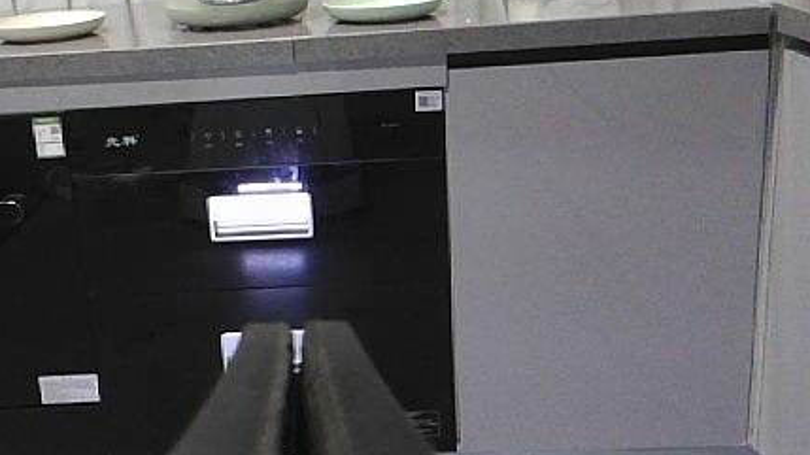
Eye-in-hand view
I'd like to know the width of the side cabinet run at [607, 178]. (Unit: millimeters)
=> Somewhere near 455 millimeters.
